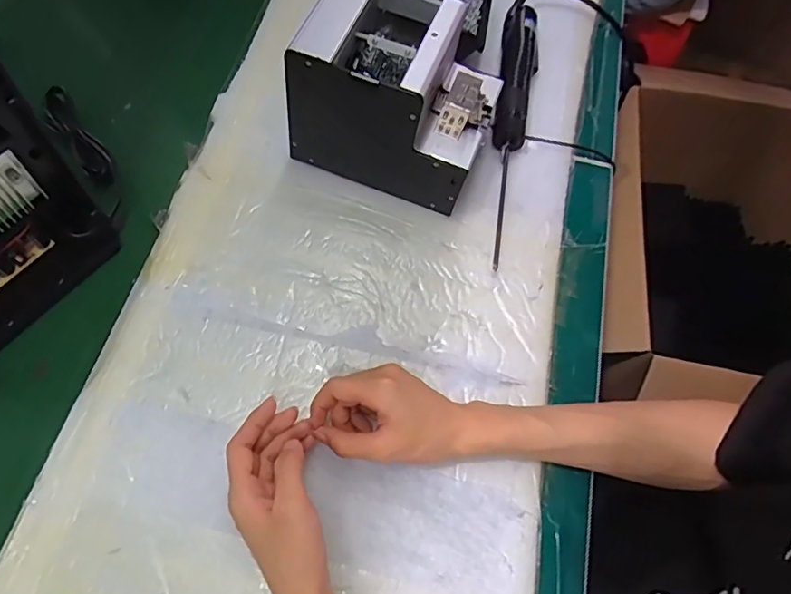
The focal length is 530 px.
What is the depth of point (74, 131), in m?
0.565
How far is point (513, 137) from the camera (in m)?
0.555
